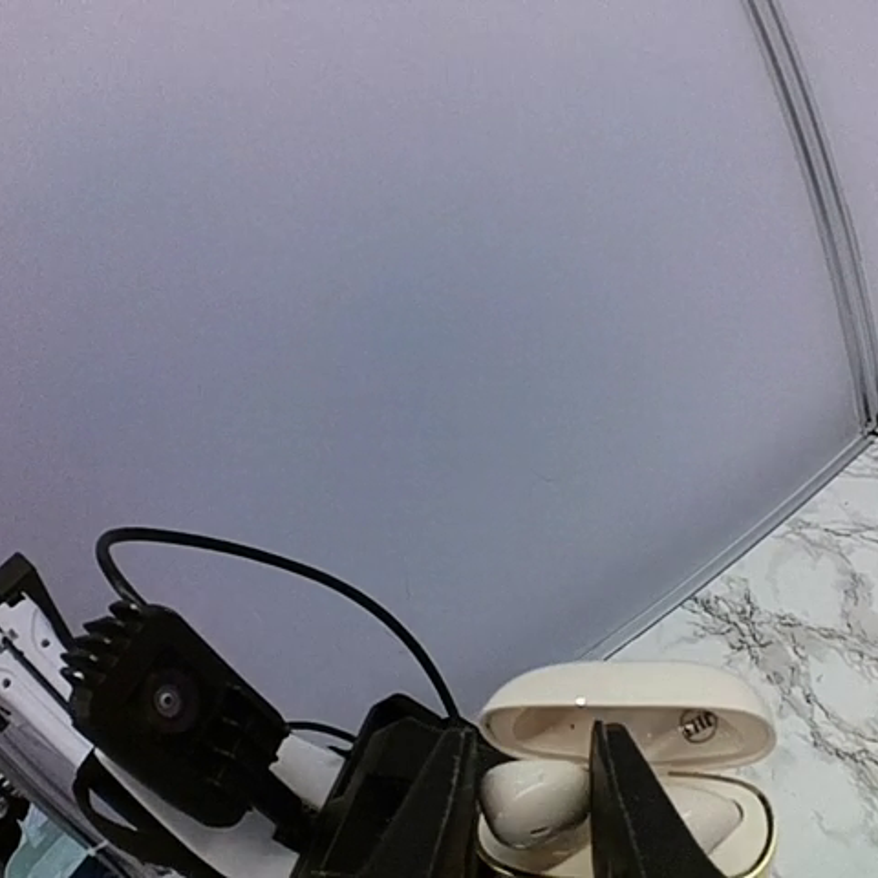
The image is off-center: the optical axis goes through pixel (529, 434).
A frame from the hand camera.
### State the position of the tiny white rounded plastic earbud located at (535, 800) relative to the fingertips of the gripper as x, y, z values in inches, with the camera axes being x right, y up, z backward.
0.0, -0.2, 0.3

